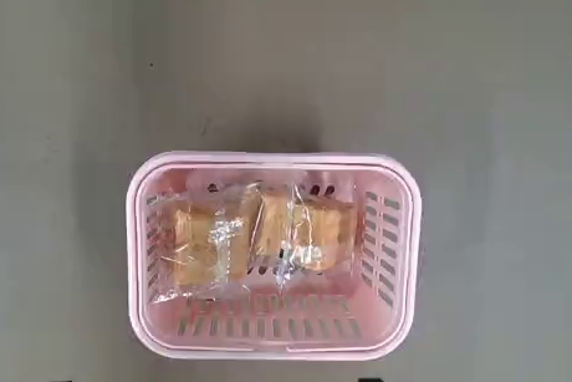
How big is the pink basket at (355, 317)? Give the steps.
True size ≈ 24.2 cm
Edge pixels: (128, 253), (417, 259)
Size in pixels = √((417 − 128)² + (259 − 253)²) = 289 px
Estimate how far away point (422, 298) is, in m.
0.611
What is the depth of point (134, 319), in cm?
41.6
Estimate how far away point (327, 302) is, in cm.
51.7
